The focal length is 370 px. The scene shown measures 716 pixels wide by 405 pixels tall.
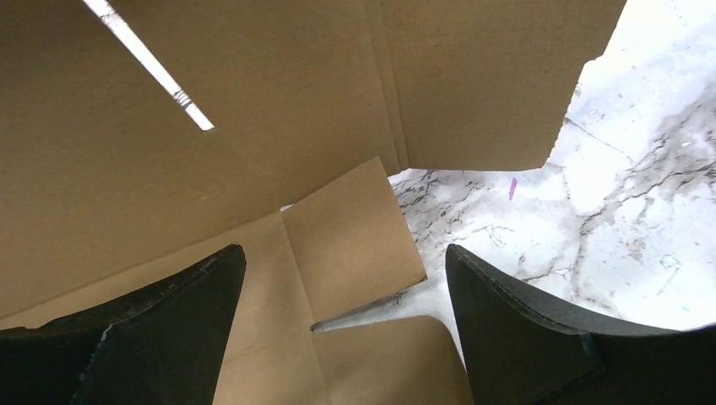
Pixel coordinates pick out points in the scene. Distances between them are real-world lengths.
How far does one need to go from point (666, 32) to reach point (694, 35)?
0.045 ft

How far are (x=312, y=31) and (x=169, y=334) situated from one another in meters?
0.09

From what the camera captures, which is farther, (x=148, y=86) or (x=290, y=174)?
(x=290, y=174)

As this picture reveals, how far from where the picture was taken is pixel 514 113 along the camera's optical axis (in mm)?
142

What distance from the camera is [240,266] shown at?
0.14 metres

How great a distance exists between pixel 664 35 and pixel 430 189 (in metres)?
0.16

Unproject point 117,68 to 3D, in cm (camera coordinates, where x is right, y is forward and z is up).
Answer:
(-6.7, 10.0, 3.8)

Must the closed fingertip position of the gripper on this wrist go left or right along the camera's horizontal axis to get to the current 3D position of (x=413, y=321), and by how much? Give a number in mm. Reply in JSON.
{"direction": "right", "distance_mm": 31}

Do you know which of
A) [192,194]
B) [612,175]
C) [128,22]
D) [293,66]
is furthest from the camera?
[612,175]

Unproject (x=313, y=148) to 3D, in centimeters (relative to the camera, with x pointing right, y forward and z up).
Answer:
(-2.0, 15.6, 2.5)

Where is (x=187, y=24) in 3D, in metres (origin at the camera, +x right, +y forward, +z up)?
(-0.046, 0.096, 0.048)

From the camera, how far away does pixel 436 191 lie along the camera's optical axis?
0.19m

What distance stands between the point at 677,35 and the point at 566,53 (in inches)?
5.88

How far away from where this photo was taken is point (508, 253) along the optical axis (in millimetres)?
176

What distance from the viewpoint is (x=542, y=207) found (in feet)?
0.59

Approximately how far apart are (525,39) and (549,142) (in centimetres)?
5.8

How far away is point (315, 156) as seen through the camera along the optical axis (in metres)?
0.16

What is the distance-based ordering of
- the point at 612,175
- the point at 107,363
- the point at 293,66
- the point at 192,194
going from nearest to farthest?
the point at 107,363, the point at 293,66, the point at 192,194, the point at 612,175

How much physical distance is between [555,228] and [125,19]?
18.5cm

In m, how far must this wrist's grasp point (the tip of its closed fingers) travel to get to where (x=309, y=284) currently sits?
0.04

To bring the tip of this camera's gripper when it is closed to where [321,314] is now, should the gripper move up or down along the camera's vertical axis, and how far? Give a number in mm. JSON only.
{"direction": "down", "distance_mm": 33}

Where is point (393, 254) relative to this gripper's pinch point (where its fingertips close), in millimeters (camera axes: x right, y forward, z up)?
(22, 20, -3)

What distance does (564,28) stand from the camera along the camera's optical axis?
107 mm

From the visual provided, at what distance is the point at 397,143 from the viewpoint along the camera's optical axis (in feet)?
0.56

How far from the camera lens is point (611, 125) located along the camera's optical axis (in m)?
0.19

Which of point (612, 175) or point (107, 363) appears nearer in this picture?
point (107, 363)

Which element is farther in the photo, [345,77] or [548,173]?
[548,173]
